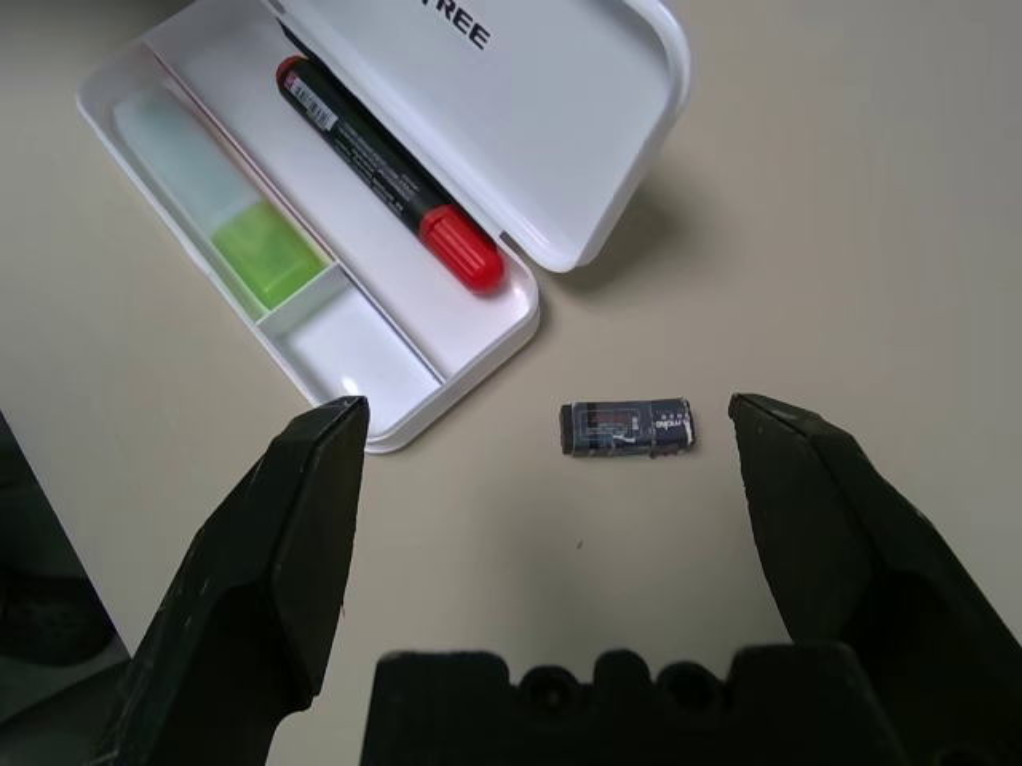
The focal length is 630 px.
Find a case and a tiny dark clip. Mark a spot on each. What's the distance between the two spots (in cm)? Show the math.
Case: pixel (551, 134), depth ~ 19.6 cm
Tiny dark clip: pixel (631, 428), depth ~ 20.2 cm
Gap in the image plane ~ 9.6 cm
Depth gap = 20.2 - 19.6 = 0.6 cm
Straight-line distance = sqrt(gap in the image plane**2 + depth gap**2) = sqrt(9.6**2 + 0.6**2) = 9.6 cm
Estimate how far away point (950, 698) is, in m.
0.069
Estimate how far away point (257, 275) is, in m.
0.221
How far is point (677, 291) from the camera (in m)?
0.231
